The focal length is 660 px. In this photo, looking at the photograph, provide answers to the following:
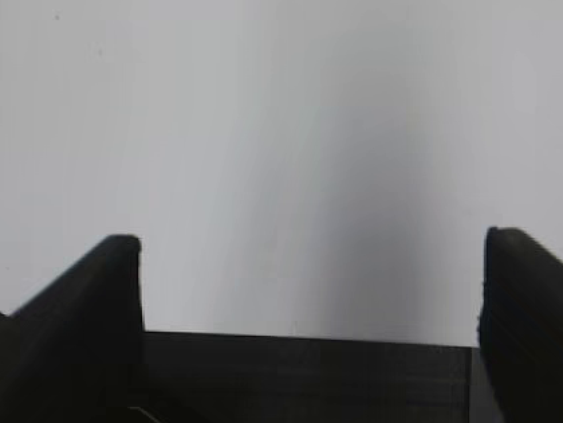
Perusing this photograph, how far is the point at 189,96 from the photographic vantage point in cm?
36.8

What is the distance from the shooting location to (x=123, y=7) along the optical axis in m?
0.378

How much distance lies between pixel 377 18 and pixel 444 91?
60mm

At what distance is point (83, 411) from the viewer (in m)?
0.097

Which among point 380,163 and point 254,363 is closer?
point 380,163

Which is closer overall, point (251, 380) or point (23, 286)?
point (23, 286)

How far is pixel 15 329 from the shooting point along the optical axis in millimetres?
90

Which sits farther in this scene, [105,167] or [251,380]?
[251,380]

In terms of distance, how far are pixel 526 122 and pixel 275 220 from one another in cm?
15.4

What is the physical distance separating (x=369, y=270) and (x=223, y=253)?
7.8 centimetres

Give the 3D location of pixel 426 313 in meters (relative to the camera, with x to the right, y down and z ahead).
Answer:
(0.076, 0.053, 0.347)

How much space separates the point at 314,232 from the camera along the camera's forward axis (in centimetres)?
35.4

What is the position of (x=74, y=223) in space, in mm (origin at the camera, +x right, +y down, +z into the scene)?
(-107, 6, 354)

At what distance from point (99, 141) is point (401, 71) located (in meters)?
0.173

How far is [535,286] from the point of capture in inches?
3.76

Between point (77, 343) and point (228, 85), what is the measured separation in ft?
0.952

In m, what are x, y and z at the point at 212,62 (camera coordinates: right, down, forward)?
(-0.039, -0.085, 0.372)

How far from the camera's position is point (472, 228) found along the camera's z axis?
1.167 ft

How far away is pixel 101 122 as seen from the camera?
0.364 meters

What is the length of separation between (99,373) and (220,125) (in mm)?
272

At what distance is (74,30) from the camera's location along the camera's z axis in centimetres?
37.5
